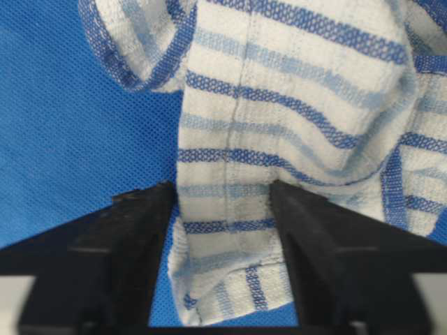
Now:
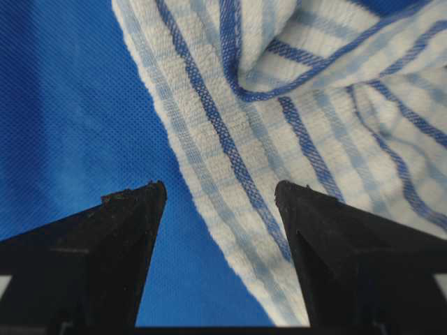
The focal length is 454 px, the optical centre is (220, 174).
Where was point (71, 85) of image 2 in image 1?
out of view
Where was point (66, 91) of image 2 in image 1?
out of view
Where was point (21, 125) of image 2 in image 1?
out of view
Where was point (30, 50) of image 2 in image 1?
out of view
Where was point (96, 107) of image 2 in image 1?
out of view
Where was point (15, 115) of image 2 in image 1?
out of view
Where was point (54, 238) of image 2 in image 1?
on the gripper
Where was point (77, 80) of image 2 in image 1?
out of view
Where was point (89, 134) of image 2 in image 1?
out of view
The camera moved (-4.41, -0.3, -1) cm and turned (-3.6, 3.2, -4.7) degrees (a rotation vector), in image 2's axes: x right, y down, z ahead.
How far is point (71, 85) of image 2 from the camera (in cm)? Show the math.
In image 1: out of view, so can't triangulate
Estimated depth ≈ 17.4 cm
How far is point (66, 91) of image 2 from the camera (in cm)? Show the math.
In image 1: out of view, so can't triangulate
Estimated depth ≈ 17.4 cm
